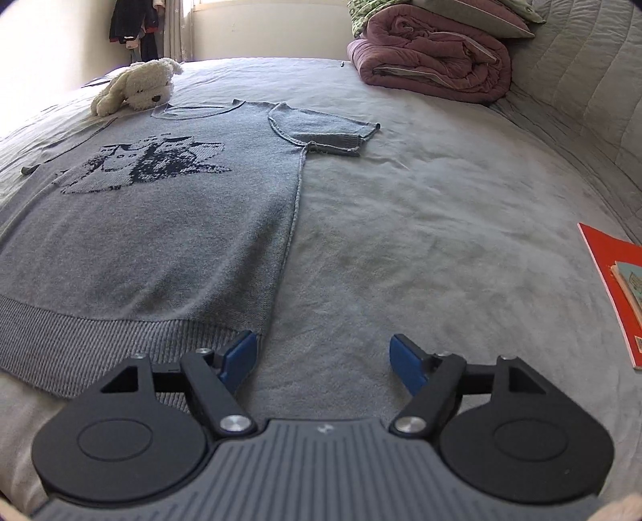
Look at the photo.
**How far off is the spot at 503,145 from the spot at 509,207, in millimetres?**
267

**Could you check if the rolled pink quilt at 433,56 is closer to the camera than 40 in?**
Yes

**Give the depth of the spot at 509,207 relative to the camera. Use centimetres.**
29.9

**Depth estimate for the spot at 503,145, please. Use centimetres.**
46.7

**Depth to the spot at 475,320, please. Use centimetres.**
18.0

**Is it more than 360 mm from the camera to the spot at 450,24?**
Yes

